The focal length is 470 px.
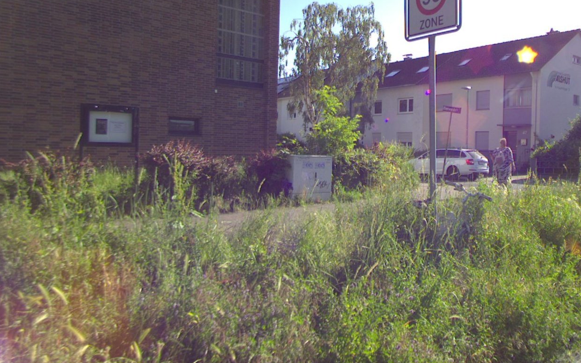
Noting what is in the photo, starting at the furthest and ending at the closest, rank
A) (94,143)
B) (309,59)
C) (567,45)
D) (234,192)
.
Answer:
(309,59), (567,45), (234,192), (94,143)

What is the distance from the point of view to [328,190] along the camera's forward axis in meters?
11.0

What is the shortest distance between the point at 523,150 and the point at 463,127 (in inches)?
190

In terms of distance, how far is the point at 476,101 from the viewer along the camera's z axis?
3134 centimetres

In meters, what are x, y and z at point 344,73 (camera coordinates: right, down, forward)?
(3.63, -6.99, 30.64)

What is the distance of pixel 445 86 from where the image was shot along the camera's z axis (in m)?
33.5

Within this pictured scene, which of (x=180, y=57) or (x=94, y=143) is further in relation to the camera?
(x=180, y=57)

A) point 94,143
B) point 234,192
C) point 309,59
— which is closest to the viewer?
point 94,143

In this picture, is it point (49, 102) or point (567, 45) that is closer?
point (49, 102)

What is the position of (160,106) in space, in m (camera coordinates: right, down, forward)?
(-3.49, -1.98, 13.01)

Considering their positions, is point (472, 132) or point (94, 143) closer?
point (94, 143)

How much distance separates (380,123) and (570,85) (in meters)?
15.1

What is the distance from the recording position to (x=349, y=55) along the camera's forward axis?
32.6 m

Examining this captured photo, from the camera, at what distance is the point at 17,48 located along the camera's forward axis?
11.1m

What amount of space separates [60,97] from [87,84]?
2.19 ft

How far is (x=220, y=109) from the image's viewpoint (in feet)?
46.2

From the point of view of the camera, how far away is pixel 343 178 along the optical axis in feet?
37.8

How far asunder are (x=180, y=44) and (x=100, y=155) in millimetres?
3580

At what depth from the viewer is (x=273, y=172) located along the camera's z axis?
10383 millimetres

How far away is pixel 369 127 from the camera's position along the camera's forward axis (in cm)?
4084

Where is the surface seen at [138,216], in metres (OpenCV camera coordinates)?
(-2.65, 0.58, 8.64)

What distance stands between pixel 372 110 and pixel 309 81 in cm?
887

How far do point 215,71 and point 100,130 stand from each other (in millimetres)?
5636
